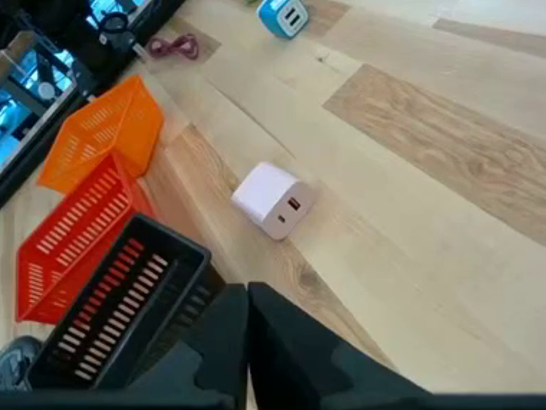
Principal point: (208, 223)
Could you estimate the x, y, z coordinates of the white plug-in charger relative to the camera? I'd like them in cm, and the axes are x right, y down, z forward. 4.4, -1.8, 31.4
